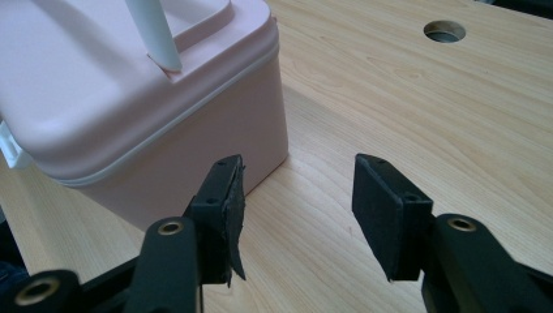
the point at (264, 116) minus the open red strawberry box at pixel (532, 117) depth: no open red strawberry box in view
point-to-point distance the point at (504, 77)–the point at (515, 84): 1.3 cm
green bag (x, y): no green bag visible
